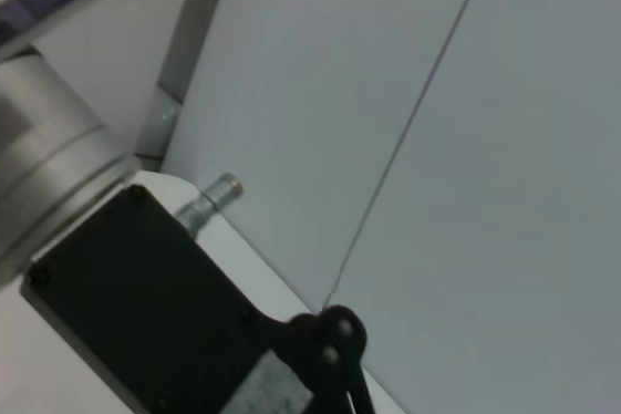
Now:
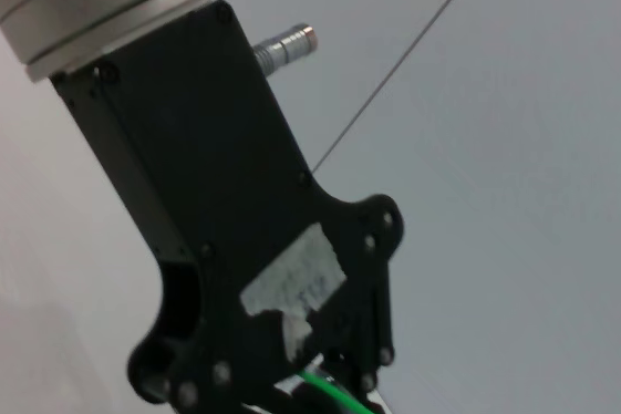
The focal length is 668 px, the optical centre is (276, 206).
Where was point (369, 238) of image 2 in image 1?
[329, 350]
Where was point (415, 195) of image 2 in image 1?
[445, 262]
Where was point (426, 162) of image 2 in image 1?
[447, 228]
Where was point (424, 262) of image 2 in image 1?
[470, 327]
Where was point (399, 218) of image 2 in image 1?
[358, 323]
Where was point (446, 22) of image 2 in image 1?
[432, 94]
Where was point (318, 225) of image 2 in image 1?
[271, 352]
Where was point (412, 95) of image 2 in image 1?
[418, 168]
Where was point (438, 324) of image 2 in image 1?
[500, 388]
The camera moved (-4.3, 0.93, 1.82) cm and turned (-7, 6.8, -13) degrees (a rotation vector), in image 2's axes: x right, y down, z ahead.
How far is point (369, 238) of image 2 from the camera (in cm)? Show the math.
Same point in image 1: (329, 350)
Lens distortion: small
Without the rotation = (329, 350) rotated by (7, -6.8, 13) degrees = (226, 266)
Parallax in x = 226 - 369 = -143 px
Pixels from centre = 226 - 276 = -50 px
Depth = (focal length * move right - pixels from centre * move ahead) / parallax = (668 * (-4.3) - (-50) * 1.82) / (-143) = (-2872.4 - (-91)) / (-143) = -2781.4 / (-143) = 19.5 cm
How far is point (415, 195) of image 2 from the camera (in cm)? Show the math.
Same point in image 1: (445, 262)
Lens distortion: small
Without the rotation = (445, 262) rotated by (7, -6.8, 13) degrees = (355, 207)
Parallax in x = 355 - 415 = -60 px
Pixels from centre = 355 - 276 = 79 px
Depth = (focal length * move right - pixels from centre * move ahead) / parallax = (668 * (-4.3) - 79 * 1.82) / (-60) = (-2872.4 - 143.78) / (-60) = -3016.18 / (-60) = 50.3 cm
